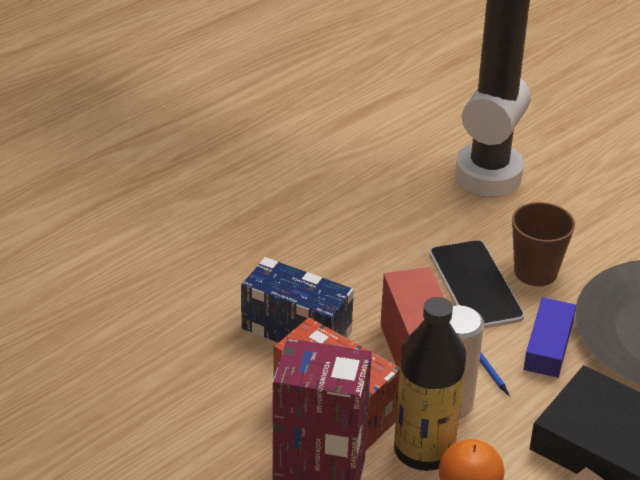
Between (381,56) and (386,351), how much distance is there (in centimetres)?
66.0

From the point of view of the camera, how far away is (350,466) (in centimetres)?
152.8

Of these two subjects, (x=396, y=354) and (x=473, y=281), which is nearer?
(x=396, y=354)

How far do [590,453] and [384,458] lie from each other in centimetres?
22.5

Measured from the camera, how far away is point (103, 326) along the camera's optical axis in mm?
1776

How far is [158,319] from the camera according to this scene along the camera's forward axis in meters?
1.788

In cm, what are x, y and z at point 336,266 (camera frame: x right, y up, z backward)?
(2.1, -3.4, -187.3)

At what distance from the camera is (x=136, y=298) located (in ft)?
5.962

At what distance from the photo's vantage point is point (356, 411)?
1.475m

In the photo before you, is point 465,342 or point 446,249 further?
point 446,249

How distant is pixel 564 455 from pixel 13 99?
1007 mm

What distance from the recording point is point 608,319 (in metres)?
1.796

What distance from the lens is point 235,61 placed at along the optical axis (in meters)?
2.243

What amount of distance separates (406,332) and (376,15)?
83.8 centimetres

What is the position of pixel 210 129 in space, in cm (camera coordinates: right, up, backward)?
(-15.8, 15.9, -210.2)

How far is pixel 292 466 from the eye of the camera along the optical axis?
60.89 inches

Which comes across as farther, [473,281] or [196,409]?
[473,281]

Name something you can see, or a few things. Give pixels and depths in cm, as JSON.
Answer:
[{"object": "cup", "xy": [540, 241], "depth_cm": 179.1}, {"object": "block", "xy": [549, 337], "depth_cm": 173.4}]
